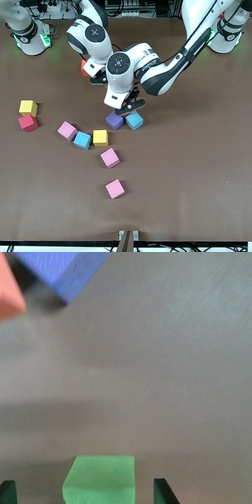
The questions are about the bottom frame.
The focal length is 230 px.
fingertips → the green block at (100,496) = 2.8 cm
